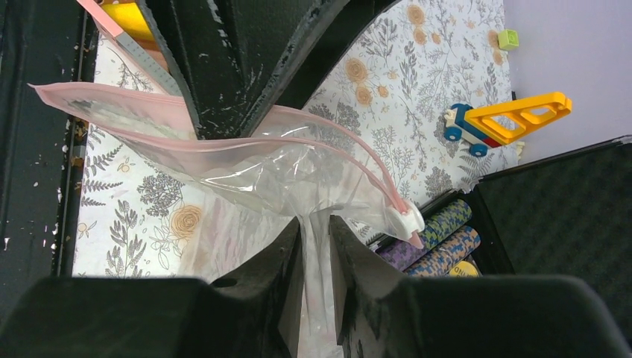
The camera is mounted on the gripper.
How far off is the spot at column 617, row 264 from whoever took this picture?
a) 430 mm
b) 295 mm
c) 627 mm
a

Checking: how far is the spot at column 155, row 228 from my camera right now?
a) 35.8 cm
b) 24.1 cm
a

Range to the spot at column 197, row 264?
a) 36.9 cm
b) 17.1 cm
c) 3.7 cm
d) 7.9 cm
a

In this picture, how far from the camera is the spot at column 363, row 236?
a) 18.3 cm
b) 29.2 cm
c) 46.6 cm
c

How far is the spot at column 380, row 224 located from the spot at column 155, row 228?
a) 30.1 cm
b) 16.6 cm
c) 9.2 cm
a

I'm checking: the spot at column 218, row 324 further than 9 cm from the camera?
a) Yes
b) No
b

